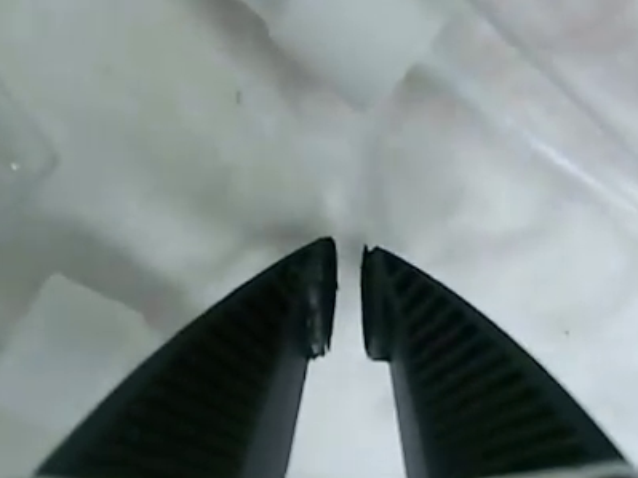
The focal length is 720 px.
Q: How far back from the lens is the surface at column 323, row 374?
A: Approx. 14.2 centimetres.
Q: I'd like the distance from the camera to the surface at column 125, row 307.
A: Approx. 13.9 centimetres.
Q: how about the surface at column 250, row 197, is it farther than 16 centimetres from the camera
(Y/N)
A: N.
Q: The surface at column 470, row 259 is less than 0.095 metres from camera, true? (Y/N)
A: N.
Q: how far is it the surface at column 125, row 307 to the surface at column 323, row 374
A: Approx. 3.9 centimetres.
